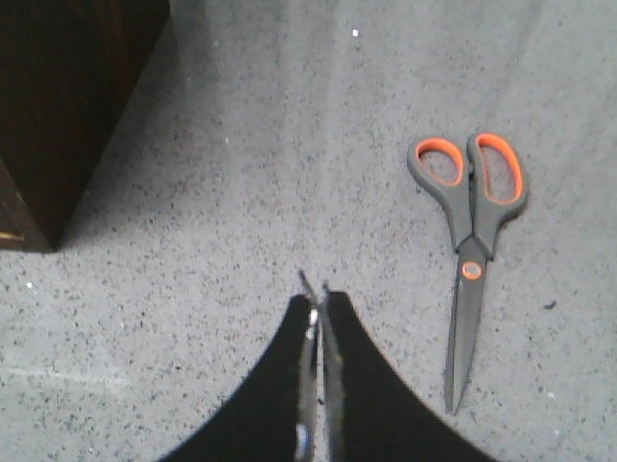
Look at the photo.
How far should I advance the hand so its fingertips are level with the scissors? Tell me briefly. Around 0.207 meters forward.
Is the scissors rightward of where the gripper currently is? yes
